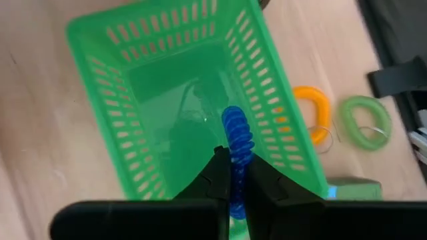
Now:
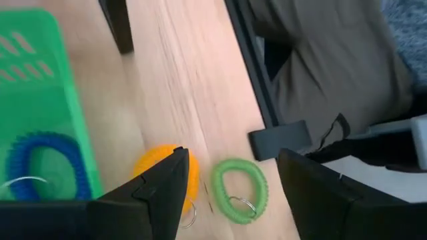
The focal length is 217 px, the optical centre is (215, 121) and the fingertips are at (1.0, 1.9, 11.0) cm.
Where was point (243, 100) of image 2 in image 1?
[360, 44]
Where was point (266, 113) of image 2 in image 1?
[382, 54]
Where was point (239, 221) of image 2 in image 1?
[369, 148]
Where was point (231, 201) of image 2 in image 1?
[361, 130]
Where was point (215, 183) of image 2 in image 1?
[345, 116]
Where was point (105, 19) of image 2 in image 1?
out of view
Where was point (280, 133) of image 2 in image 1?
[399, 71]
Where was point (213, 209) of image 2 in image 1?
[341, 139]
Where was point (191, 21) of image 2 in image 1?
out of view
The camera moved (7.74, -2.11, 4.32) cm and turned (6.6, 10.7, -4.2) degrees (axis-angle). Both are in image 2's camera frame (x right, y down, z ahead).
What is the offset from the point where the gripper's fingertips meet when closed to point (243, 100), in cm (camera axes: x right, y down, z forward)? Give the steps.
Match in image 1: (360, 44)
Lens distortion: small
Corrected for the turn = (360, 44) rotated by (-6.6, -10.7, 4.2) degrees = (308, 85)
Shift in x = 308 - 243 = 65 px
Pixels from centre = 308 - 215 = 93 px
Depth = (focal length * move right - pixels from centre * move ahead) / shift = (217 * 7.74 - 93 * 4.32) / 65 = (1679.58 - 401.76) / 65 = 1277.82 / 65 = 19.7 cm
Right of the camera = (x - centre x) * depth / focal length = (243 - 215) * 19.7 / 217 = 2.5 cm
Down from the camera = (y - centre y) * depth / focal length = (100 - 121) * 19.7 / 217 = -1.9 cm
Offset = (right, down, depth) - fingertips = (2.5, -1.9, 19.7) - (1.0, 1.9, 11.0) = (1.5, -3.8, 8.7) cm
Between the fingers? no
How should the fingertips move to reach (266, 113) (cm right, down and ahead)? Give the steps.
Match in image 1: (382, 54)
Lens distortion: small
Corrected for the turn = (382, 54) rotated by (-6.6, -10.7, 4.2) degrees = (325, 96)
Shift in x = 325 - 266 = 59 px
Pixels from centre = 325 - 215 = 110 px
Depth = (focal length * move right - pixels from centre * move ahead) / shift = (217 * 7.74 - 110 * 4.32) / 59 = (1679.58 - 475.2) / 59 = 1204.38 / 59 = 20.4 cm
Right of the camera = (x - centre x) * depth / focal length = (266 - 215) * 20.4 / 217 = 4.8 cm
Down from the camera = (y - centre y) * depth / focal length = (113 - 121) * 20.4 / 217 = -0.8 cm
Offset = (right, down, depth) - fingertips = (4.8, -0.8, 20.4) - (1.0, 1.9, 11.0) = (3.8, -2.7, 9.4) cm
Between the fingers? no
